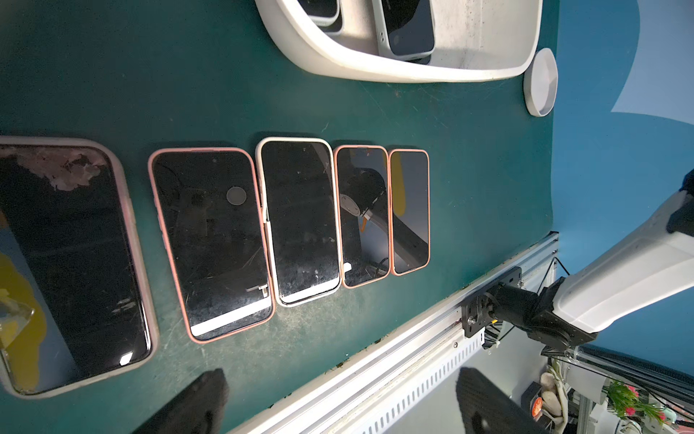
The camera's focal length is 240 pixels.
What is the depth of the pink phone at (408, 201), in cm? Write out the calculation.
Real size ≈ 15.4 cm
Edges: (408, 149), (410, 271)
Size in pixels = sqrt((410 - 408)^2 + (271 - 149)^2) = 122 px
Depth = focal length * real size / size in pixels = 240 * 15.4 / 122 = 30.3 cm
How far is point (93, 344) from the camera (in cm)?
17.2
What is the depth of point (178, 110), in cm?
18.5
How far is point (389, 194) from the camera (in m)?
0.30
